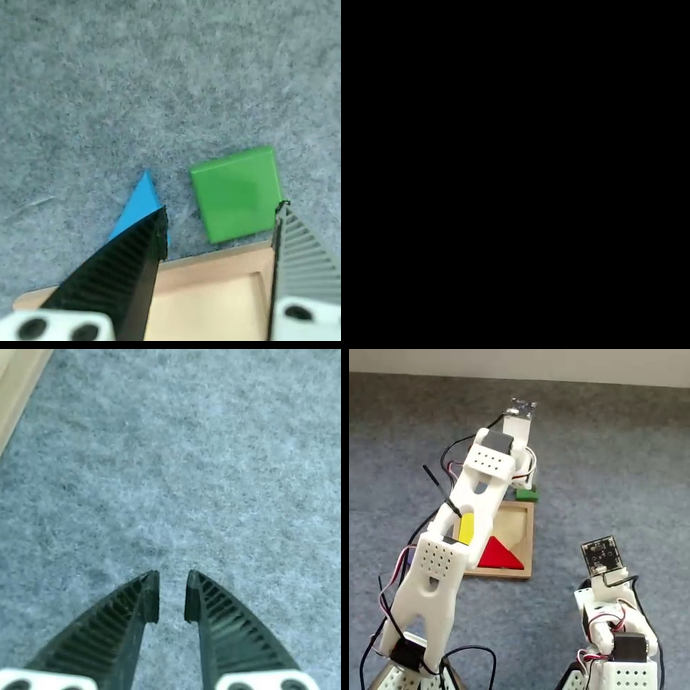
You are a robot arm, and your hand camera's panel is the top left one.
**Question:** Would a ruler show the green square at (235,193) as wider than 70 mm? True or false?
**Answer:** false

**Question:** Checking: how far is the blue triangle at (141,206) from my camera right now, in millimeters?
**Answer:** 137 mm

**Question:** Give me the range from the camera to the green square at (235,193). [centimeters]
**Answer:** 13.4 cm

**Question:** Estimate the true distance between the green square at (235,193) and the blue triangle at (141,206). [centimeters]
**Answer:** 4.0 cm

